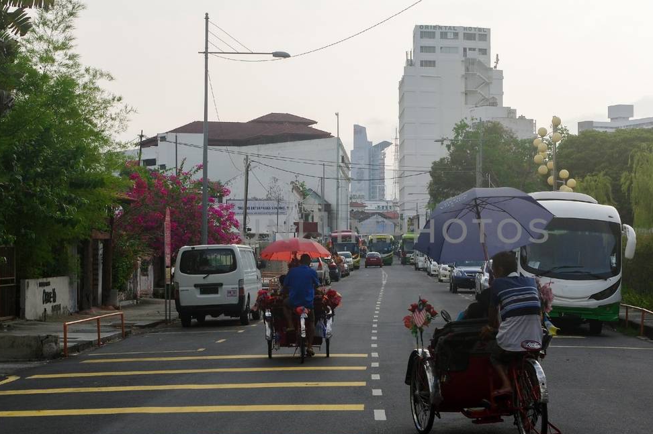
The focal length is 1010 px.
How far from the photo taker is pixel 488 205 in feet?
48.9

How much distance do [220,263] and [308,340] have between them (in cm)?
987

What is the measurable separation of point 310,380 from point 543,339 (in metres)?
5.53

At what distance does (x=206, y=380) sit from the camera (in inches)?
566

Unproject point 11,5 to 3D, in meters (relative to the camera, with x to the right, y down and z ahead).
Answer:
(-6.15, -4.15, 20.21)

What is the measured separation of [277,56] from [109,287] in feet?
32.6

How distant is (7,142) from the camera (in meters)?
22.5

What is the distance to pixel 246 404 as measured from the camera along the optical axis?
11.9 metres

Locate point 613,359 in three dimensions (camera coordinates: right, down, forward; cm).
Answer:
(492, 246, 1702)

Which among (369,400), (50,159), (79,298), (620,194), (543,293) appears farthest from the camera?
(620,194)

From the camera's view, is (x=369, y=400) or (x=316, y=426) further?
(x=369, y=400)

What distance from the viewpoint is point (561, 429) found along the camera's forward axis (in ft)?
32.6

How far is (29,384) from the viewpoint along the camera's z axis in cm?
1495

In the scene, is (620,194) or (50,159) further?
(620,194)

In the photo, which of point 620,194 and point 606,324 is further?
point 620,194

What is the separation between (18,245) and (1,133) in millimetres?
4428

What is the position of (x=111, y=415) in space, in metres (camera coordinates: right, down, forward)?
(-2.39, 2.22, 11.39)

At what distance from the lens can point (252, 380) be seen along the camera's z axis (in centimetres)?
1429

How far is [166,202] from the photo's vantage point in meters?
38.9

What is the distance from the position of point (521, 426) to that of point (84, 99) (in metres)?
20.5

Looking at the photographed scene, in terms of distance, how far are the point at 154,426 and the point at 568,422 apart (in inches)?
169

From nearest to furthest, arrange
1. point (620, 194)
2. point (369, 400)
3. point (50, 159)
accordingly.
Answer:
point (369, 400), point (50, 159), point (620, 194)

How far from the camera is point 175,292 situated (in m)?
26.7
